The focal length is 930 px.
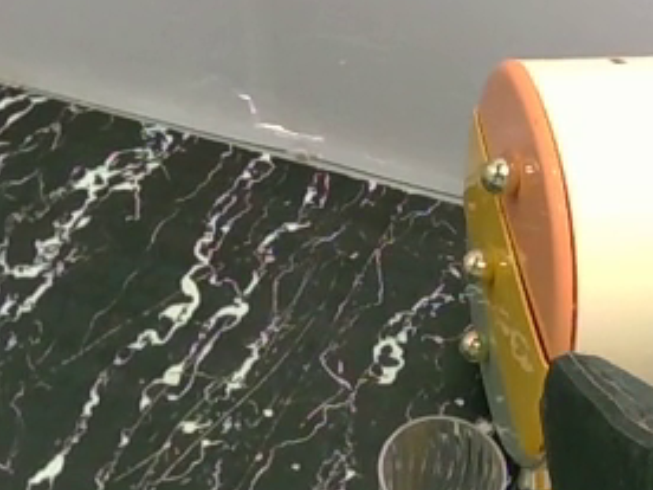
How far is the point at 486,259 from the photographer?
22.22 inches

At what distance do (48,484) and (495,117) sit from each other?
381 millimetres

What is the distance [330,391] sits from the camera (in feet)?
2.20

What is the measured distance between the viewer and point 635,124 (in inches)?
18.66

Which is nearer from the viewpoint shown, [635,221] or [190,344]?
[635,221]

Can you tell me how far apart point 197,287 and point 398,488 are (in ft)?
1.20

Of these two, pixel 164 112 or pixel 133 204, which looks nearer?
pixel 133 204

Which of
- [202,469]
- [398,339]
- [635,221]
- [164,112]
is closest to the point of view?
[635,221]

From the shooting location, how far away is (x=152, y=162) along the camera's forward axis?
858mm

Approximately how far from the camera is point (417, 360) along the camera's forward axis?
68.7 cm

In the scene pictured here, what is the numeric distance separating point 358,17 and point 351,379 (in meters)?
0.30

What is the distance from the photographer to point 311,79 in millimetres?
823

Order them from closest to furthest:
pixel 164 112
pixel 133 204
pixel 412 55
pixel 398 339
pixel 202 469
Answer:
pixel 202 469, pixel 398 339, pixel 412 55, pixel 133 204, pixel 164 112

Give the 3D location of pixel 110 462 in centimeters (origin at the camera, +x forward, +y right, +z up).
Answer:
(63.6, -14.9, -15.0)

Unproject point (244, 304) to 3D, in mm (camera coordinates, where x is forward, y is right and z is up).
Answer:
(732, -64, -47)

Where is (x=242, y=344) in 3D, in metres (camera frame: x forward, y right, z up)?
(0.704, -0.064, -0.075)

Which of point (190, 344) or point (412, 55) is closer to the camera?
point (190, 344)

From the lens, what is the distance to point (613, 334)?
0.45 meters

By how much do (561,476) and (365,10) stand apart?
65.5cm

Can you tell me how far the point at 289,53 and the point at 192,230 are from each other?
17.6 cm

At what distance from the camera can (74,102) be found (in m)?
0.92

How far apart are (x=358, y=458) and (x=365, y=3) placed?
1.177 ft

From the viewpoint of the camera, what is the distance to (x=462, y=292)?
28.83 inches
